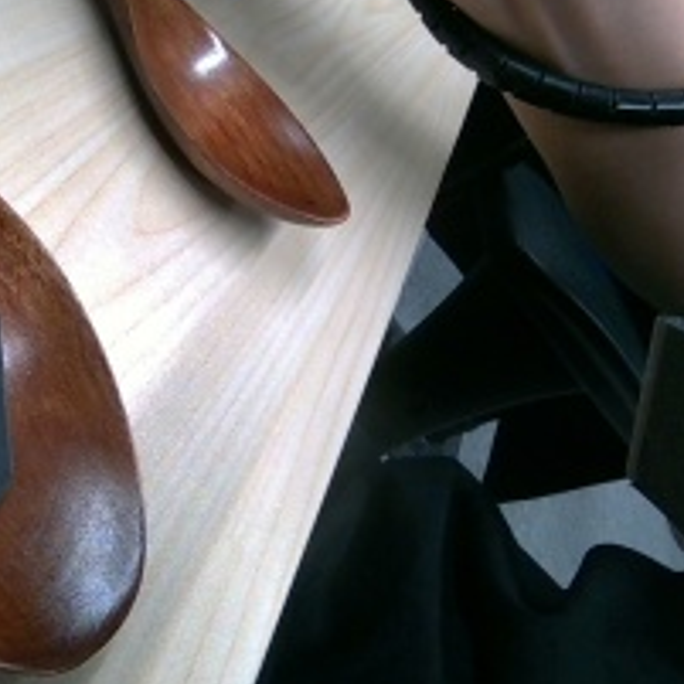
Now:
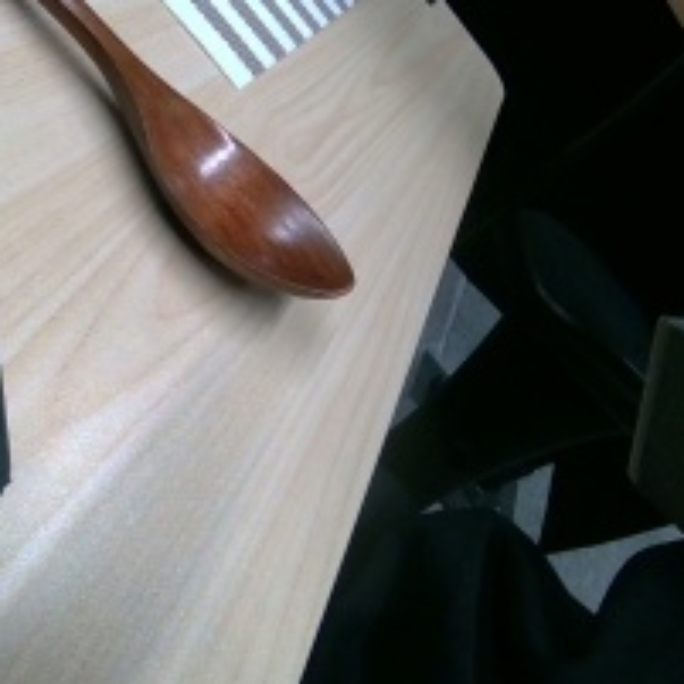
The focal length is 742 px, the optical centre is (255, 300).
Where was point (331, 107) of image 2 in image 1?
[326, 29]
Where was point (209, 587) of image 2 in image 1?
[182, 528]
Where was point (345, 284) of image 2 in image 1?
[340, 212]
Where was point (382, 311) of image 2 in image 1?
[368, 251]
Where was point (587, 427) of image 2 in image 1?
[547, 384]
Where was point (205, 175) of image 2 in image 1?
[195, 82]
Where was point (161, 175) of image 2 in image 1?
[147, 76]
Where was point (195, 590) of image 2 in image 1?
[168, 531]
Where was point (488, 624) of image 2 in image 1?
[449, 574]
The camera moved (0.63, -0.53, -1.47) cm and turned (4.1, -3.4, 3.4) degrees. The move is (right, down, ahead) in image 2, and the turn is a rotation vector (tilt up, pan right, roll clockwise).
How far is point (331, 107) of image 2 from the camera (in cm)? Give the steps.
In image 1: (326, 29)
Lens distortion: small
With the camera's turn undone = (326, 29) rotated by (-4.1, 3.4, -3.4) degrees = (354, 81)
Parallax in y = 81 - 107 = -26 px
Pixels from centre = 81 - 300 = -219 px
Depth = (focal length * move down - pixels from centre * move ahead) / parallax = (742 * (-0.53) - (-219) * (-1.47)) / (-26) = (-393.26 - 321.93) / (-26) = -715.19 / (-26) = 27.5 cm
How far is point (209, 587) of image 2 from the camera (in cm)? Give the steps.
In image 1: (182, 528)
Lens distortion: small
With the camera's turn undone = (182, 528) rotated by (-4.1, 3.4, -3.4) degrees = (240, 589)
Parallax in x = 240 - 209 = 31 px
Pixels from centre = 240 - 255 = -15 px
Depth = (focal length * move right - pixels from centre * move ahead) / parallax = (742 * 0.63 - (-15) * (-1.47)) / 31 = (467.46 - 22.05) / 31 = 445.41 / 31 = 14.4 cm
